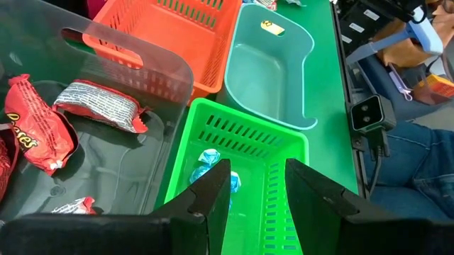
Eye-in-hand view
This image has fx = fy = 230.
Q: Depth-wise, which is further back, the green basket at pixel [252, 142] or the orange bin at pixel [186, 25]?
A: orange bin
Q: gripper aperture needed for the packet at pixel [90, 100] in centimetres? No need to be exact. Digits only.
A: 3
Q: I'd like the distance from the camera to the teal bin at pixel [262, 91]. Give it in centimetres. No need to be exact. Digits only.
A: 30
